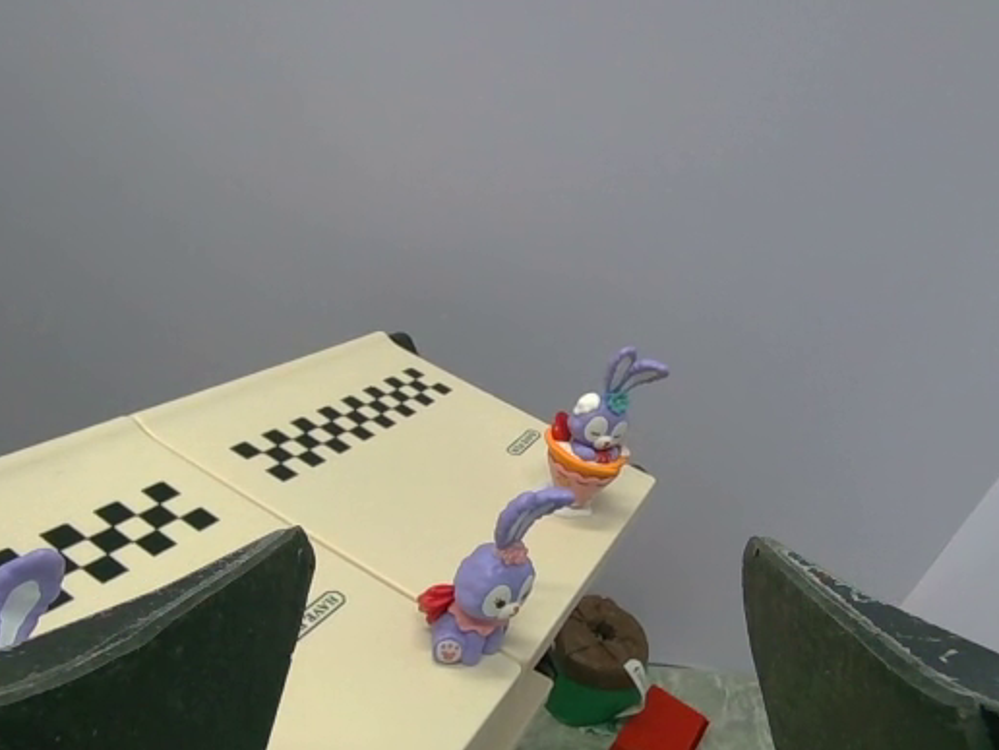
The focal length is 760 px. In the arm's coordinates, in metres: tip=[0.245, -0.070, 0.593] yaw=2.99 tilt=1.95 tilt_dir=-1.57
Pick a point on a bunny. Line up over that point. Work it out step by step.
Bunny: at (467, 611)
Going straight down, the gripper lands: below the picture
Offset right in the picture ~ 0.012 m
Offset up in the picture ~ 0.123 m
Picture right, in the arm's axes = (cos(yaw), sin(yaw)) = (cos(2.99), sin(2.99)) = (-0.989, 0.151)
Picture up, in the arm's axes = (-sin(yaw), cos(yaw)) = (-0.151, -0.989)
Move = offset right * picture right + offset up * picture up = 0.012 * (-0.989, 0.151) + 0.123 * (-0.151, -0.989) = (-0.030, -0.120) m
Goal = tip + move = (0.245, -0.070) + (-0.030, -0.120) = (0.215, -0.190) m
Distance to move = sqrt((-0.030)**2 + (-0.120)**2) = 0.124 m
Lined up before moving (within 0.02 m)? 0.124 >= 0.02, so no
